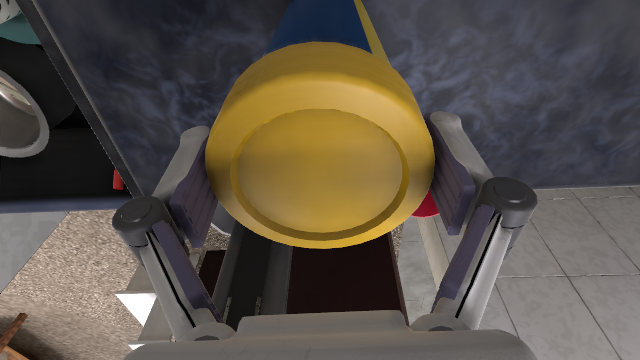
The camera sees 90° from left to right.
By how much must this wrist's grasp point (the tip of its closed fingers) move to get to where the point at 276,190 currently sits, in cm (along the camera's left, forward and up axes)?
(1.7, -1.2, -1.7)

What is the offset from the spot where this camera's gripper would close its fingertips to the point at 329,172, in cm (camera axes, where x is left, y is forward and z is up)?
(-0.3, -1.8, -1.0)

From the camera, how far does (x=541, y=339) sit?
2.529ft

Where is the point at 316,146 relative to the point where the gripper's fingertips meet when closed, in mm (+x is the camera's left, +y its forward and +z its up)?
(1, -26, -1)

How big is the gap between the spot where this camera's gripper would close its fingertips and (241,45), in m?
0.208

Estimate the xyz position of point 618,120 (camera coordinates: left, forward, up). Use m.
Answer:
(-0.314, 0.340, 0.063)

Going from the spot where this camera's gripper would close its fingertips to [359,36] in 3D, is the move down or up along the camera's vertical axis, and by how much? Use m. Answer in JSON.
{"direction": "up", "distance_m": 0.050}

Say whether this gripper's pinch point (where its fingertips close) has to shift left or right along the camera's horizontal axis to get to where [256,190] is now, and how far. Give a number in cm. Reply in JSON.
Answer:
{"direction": "left", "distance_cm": 2.5}

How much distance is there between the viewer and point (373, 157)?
112 millimetres

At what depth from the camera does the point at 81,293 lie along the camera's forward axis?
2.111 meters

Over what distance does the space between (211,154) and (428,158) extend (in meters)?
0.074

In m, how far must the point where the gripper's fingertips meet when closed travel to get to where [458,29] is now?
0.227

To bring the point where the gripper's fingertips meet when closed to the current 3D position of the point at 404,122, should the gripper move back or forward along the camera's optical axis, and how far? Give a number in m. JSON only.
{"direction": "back", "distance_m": 0.035}

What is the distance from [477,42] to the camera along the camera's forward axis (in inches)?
11.49

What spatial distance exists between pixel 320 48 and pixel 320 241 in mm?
78

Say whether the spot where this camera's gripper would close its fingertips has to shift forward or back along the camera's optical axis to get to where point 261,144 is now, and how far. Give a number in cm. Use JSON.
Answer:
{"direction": "back", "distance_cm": 2.6}

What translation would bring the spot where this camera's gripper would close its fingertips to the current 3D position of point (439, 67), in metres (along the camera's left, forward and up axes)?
(-0.113, 0.171, 0.094)

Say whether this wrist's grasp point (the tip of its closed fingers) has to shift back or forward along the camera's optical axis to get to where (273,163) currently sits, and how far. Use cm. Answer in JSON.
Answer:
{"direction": "back", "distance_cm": 2.1}

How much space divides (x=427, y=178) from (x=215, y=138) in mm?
75

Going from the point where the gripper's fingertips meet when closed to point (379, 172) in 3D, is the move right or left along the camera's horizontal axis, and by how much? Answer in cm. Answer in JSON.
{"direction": "right", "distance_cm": 2.1}
